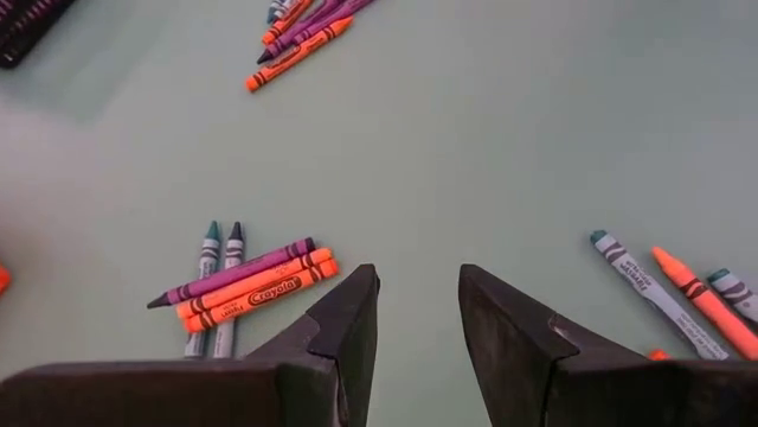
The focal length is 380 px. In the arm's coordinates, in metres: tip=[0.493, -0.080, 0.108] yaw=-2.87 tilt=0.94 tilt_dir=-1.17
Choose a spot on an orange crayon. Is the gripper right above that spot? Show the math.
Orange crayon: pixel (701, 295)
Where the gripper would land: (436, 356)
Gap right in the image ~ 0.119 m
Gap up in the image ~ 0.019 m
Image right, in the arm's axes = (cos(yaw), sin(yaw)) = (cos(-2.87), sin(-2.87)) = (-0.963, -0.268)
Image up, in the arm's axes = (-sin(yaw), cos(yaw)) = (0.268, -0.963)
Move = gap right * image right + gap up * image up = 0.119 * (-0.963, -0.268) + 0.019 * (0.268, -0.963) = (-0.110, -0.050) m
New position = tip + move = (0.493, -0.080) + (-0.110, -0.050) = (0.383, -0.130) m
Length of the move = sqrt((-0.110)**2 + (-0.050)**2) = 0.121 m
Lined up (within 0.02 m)? 0.121 >= 0.02, so no
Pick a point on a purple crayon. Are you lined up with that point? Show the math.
Purple crayon: pixel (277, 256)
Where the gripper would land: (436, 356)
Gap right in the image ~ -0.081 m
Gap up in the image ~ 0.053 m
Image right, in the arm's axes = (cos(yaw), sin(yaw)) = (cos(-2.87), sin(-2.87)) = (-0.963, -0.268)
Image up, in the arm's axes = (-sin(yaw), cos(yaw)) = (0.268, -0.963)
Move = gap right * image right + gap up * image up = -0.081 * (-0.963, -0.268) + 0.053 * (0.268, -0.963) = (0.092, -0.029) m
New position = tip + move = (0.493, -0.080) + (0.092, -0.029) = (0.585, -0.109) m
Length of the move = sqrt(0.092**2 + (-0.029)**2) = 0.096 m
Lined up (within 0.02 m)? 0.096 >= 0.02, so no
